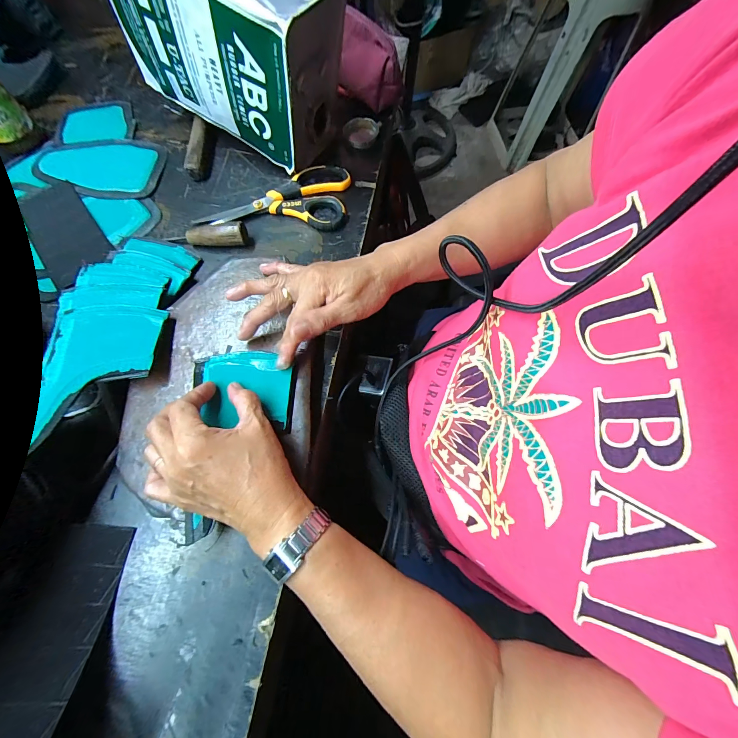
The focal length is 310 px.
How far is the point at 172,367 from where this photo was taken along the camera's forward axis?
313 millimetres

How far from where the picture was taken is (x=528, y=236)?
0.322 meters

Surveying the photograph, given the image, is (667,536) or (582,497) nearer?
(667,536)

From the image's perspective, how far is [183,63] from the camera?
0.353 metres

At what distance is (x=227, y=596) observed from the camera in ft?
0.863

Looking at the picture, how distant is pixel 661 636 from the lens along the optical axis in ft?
0.409

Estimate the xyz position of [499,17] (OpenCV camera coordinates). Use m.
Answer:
(0.521, -1.409, 1.260)

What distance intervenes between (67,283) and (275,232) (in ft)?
0.781

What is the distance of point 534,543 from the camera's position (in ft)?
0.555

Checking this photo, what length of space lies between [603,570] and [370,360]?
282 mm

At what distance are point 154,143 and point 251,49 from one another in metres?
0.233

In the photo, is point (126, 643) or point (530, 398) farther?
point (126, 643)

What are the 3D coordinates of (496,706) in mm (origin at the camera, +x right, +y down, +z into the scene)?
(78, 206, 192)

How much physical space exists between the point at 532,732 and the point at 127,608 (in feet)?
0.991

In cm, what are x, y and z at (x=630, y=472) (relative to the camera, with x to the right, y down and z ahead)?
(11.6, 4.6, 13.9)

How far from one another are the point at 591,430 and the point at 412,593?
173 mm

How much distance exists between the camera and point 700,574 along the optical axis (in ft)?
0.385

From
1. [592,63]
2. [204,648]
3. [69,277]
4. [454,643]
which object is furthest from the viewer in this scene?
[592,63]

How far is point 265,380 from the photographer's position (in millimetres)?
300

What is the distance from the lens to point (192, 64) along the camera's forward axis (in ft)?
1.141

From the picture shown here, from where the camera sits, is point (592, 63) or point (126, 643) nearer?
point (126, 643)

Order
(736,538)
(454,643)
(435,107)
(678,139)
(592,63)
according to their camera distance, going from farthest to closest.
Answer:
(435,107) > (592,63) > (454,643) > (678,139) > (736,538)

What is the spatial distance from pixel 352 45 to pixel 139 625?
685 millimetres
